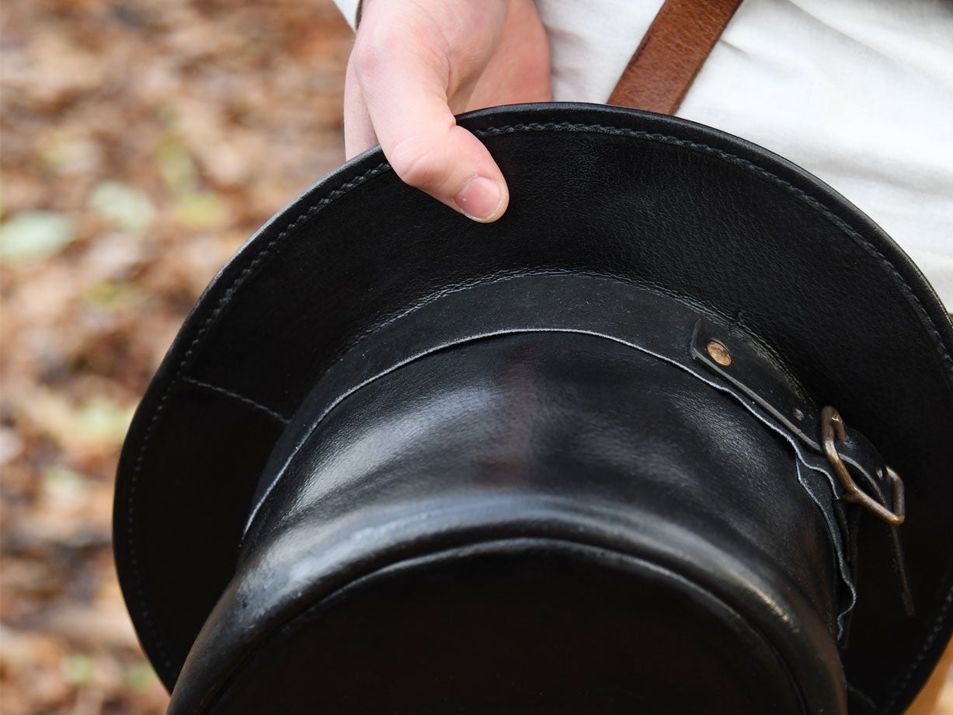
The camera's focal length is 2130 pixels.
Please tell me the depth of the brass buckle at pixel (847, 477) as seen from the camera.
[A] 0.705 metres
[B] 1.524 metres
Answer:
A
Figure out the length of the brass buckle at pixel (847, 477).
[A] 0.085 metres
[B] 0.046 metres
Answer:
B
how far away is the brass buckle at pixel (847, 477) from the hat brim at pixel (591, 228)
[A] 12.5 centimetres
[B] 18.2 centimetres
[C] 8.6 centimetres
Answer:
A
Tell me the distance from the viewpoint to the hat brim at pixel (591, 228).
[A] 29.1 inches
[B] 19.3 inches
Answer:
A
